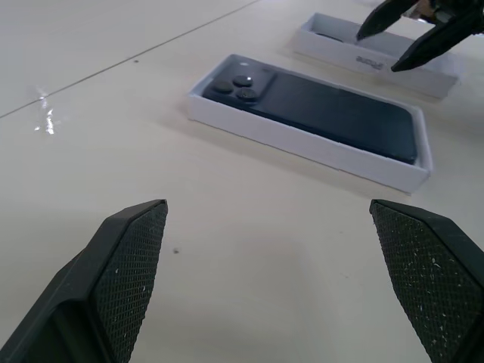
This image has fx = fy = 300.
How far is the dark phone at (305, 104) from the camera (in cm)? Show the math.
True span ≈ 15.2 cm
Edge pixels: (216, 76), (414, 138)
Span in the image = sqrt((414 - 216)^2 + (138 - 76)^2) = 207 px
Depth = focal length * true span / span in the image = 300 * 15.2 / 207 = 22.0 cm
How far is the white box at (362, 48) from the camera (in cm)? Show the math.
True span ≈ 17.6 cm
Edge pixels: (300, 28), (458, 79)
Span in the image = sqrt((458 - 300)^2 + (79 - 28)^2) = 166 px
Depth = focal length * true span / span in the image = 300 * 17.6 / 166 = 31.8 cm
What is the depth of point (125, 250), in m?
0.069
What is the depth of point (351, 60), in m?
0.328
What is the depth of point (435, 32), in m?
0.237
